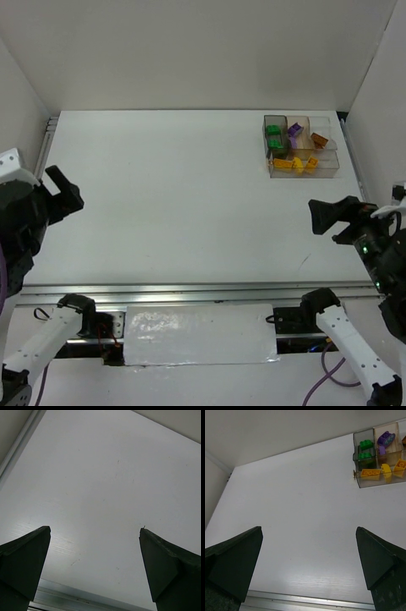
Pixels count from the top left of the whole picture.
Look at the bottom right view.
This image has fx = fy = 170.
Q1. In the real world, how wide is the purple lego at <384, 440>?
(a) 0.091 m
(b) 0.061 m
A1. b

Q2. depth of the purple lego at <384, 440>
(a) 0.235 m
(b) 0.613 m
(c) 0.380 m
(d) 0.146 m
A2. b

